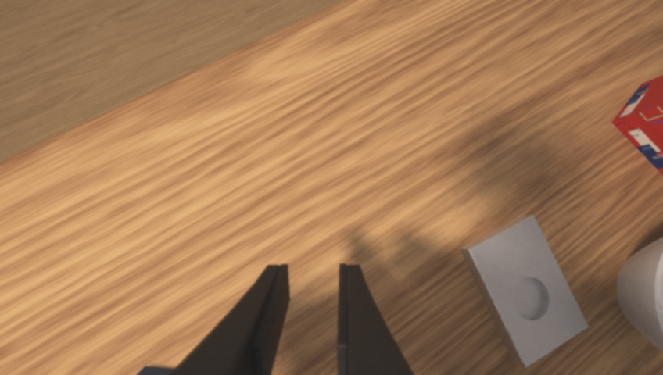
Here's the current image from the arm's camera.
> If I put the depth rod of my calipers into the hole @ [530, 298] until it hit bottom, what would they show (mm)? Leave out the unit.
4
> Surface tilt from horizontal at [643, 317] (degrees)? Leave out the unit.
64
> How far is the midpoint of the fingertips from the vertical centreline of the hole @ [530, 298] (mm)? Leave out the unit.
131
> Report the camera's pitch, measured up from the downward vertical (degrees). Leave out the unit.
13
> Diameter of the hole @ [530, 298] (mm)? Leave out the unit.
23
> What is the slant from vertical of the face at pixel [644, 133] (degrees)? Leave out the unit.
0
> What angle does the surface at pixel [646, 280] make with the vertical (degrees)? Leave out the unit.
22
